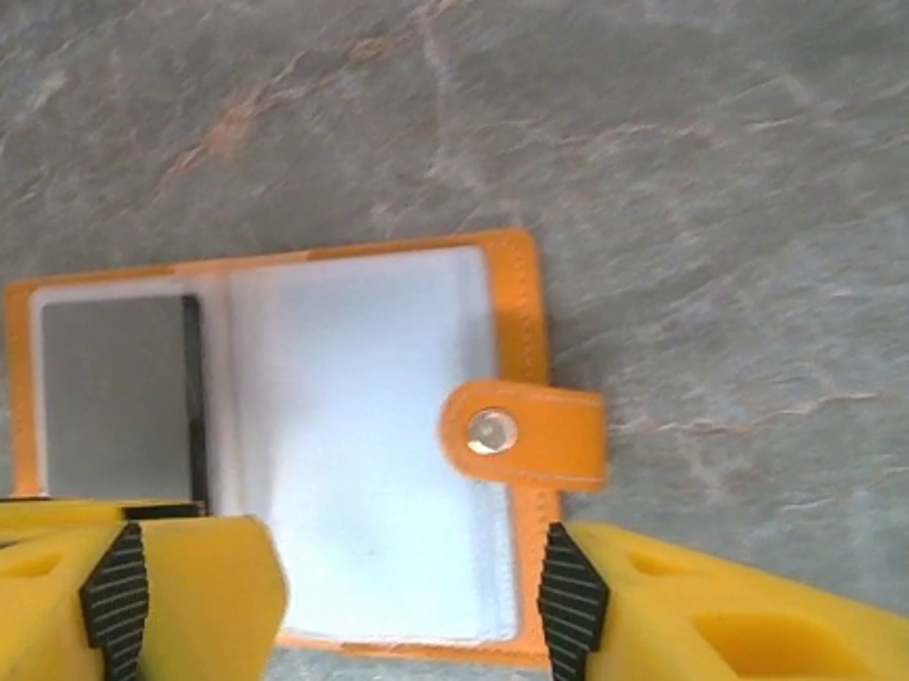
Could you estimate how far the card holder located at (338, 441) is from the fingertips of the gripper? 4.5 inches
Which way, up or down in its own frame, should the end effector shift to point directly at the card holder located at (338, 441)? down
